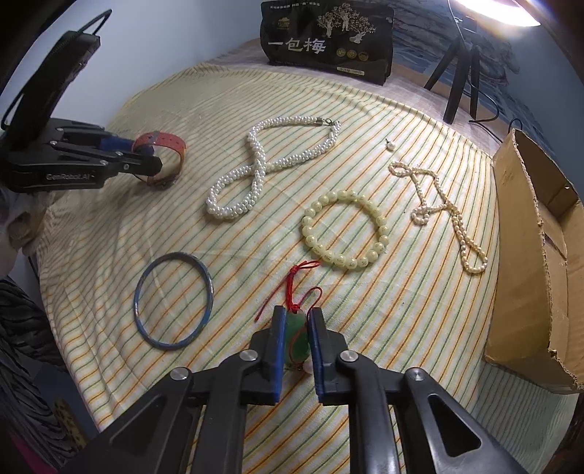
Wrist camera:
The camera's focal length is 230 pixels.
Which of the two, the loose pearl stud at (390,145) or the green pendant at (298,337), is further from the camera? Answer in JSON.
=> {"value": "loose pearl stud"}
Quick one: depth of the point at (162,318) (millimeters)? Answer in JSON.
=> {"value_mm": 132}
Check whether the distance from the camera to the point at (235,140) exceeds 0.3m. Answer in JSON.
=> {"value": false}
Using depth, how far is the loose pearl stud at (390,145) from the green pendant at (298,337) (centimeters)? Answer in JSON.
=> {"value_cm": 19.5}
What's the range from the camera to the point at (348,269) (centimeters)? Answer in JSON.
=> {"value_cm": 14.1}
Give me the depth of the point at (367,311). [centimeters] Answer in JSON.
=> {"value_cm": 12.8}
